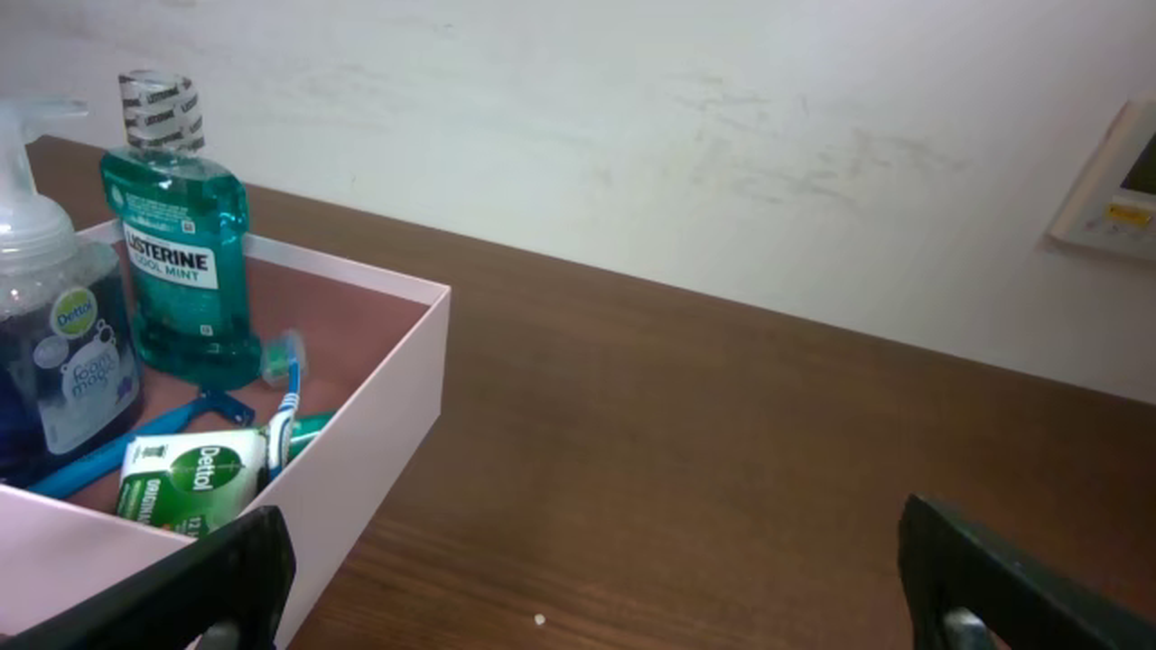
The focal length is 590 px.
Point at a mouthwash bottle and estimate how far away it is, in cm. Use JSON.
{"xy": [174, 195], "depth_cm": 29.1}
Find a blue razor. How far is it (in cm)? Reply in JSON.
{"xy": [65, 481], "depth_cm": 27.1}
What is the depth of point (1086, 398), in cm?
58.1
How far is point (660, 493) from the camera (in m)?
0.354
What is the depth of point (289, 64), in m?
0.589
